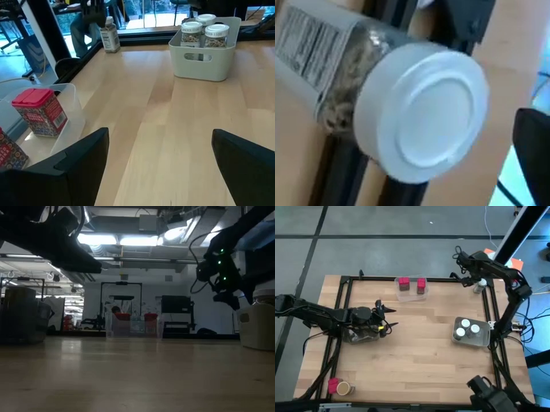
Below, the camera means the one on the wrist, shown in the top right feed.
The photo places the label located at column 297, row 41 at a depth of 7 inches.
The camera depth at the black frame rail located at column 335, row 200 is 10 inches.
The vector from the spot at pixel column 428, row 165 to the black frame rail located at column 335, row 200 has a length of 5 inches.
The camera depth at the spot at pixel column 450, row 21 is 10 inches.
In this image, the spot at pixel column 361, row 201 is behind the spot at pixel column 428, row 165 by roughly 5 inches.
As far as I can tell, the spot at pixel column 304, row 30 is 7 inches from the camera.
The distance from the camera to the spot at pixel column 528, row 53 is 13 inches.
